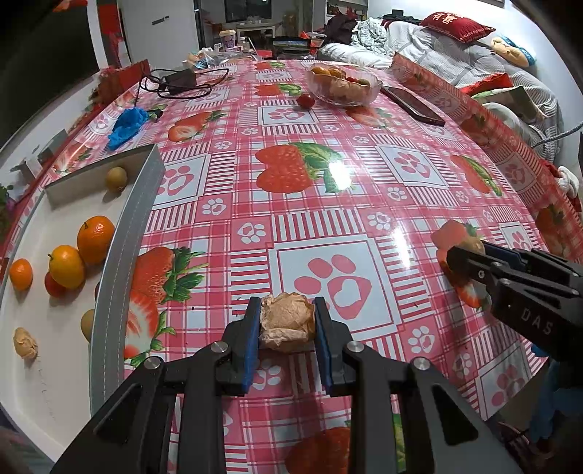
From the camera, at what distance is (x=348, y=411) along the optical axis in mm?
91

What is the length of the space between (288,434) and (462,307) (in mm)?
139

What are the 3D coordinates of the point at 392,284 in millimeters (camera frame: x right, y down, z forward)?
(69, 23, 131)

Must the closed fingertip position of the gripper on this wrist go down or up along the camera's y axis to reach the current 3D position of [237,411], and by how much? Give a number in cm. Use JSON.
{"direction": "down", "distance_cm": 5.1}

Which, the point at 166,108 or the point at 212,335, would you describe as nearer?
the point at 212,335

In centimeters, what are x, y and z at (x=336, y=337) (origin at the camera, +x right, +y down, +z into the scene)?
(2.0, 3.5, 8.1)

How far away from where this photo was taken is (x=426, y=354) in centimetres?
10.5

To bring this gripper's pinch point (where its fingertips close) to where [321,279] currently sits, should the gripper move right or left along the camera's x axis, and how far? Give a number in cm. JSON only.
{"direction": "right", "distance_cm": 2.2}

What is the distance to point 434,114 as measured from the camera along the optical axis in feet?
0.957

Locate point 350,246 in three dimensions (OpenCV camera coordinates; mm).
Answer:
(44, -1, 147)

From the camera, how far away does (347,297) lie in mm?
128

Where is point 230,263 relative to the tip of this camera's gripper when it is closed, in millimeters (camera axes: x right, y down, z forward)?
(-35, -25, 10)

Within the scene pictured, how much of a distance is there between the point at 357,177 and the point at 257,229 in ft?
0.338

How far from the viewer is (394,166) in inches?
7.81

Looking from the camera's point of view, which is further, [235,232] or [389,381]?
[235,232]

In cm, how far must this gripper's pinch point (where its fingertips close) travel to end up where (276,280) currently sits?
1.7

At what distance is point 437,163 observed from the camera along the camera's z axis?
21.1 centimetres

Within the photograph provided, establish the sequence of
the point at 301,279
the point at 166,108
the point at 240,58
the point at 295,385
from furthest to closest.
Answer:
1. the point at 240,58
2. the point at 166,108
3. the point at 301,279
4. the point at 295,385

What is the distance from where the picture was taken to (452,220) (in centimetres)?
16.2

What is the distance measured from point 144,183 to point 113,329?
0.383ft

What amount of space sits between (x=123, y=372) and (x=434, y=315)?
7.99 inches

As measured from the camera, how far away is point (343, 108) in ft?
0.914

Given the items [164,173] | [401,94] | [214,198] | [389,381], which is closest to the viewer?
[389,381]

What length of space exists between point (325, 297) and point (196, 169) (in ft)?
0.542

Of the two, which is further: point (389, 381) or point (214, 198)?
point (214, 198)

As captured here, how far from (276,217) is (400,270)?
95 millimetres

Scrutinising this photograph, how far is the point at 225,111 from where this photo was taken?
266mm
